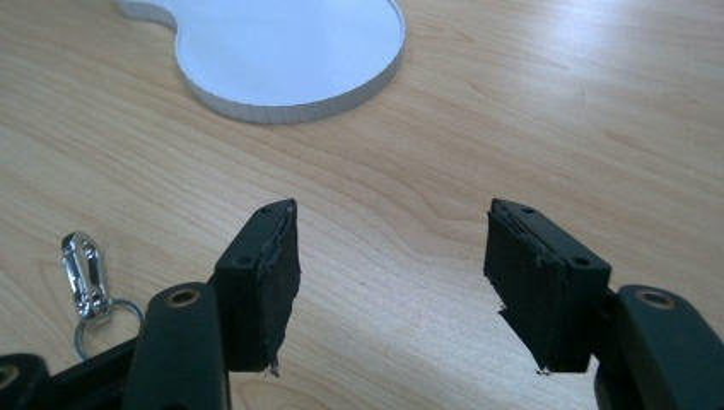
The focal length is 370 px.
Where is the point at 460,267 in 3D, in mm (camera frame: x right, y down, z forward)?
(50, 32, 189)

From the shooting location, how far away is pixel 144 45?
0.290m

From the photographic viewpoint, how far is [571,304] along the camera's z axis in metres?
0.069

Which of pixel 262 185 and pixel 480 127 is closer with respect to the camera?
pixel 262 185

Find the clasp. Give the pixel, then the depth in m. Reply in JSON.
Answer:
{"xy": [87, 279], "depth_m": 0.176}

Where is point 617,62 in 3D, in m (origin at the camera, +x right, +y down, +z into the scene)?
(0.188, -0.104, 0.270)

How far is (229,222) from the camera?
20.4cm

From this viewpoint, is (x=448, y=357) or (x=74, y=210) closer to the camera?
(x=448, y=357)

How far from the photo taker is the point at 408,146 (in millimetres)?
231

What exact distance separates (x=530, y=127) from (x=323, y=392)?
0.197 metres

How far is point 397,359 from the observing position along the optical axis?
0.546 ft

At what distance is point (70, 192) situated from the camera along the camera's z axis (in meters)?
0.217

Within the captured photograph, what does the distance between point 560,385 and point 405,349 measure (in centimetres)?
6.8

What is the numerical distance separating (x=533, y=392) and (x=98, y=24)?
1.315 feet

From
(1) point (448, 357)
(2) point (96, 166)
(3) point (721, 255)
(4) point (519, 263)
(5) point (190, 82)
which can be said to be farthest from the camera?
(5) point (190, 82)

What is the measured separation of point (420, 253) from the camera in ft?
0.635

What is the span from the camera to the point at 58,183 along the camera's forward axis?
0.724 ft

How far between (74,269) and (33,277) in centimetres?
3.7
